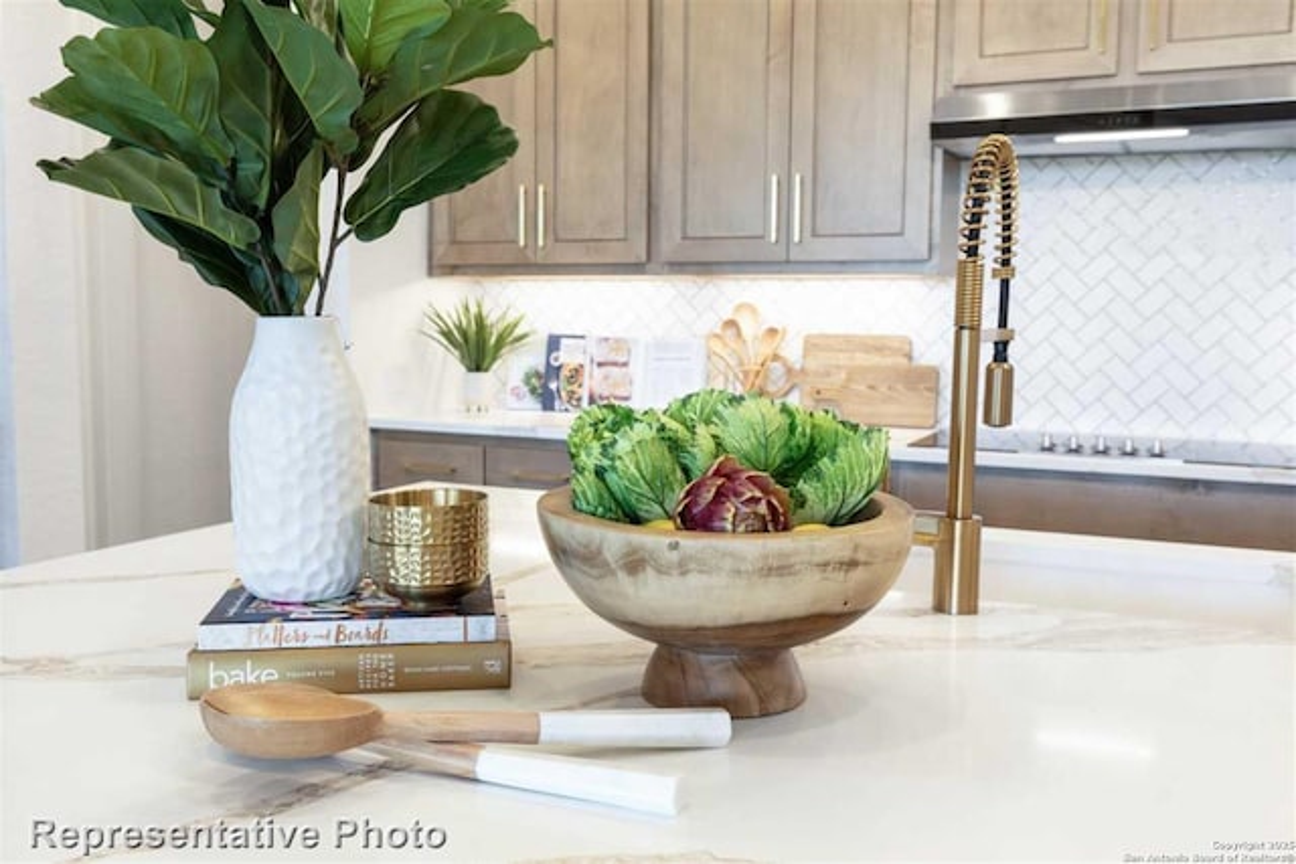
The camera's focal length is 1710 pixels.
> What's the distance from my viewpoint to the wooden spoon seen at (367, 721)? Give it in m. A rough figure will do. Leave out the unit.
1.1
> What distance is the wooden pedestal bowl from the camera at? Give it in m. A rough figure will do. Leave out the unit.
1.1
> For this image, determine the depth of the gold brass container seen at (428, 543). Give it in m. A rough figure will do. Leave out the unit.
1.3
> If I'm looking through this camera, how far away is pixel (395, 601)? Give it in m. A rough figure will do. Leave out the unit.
1.3
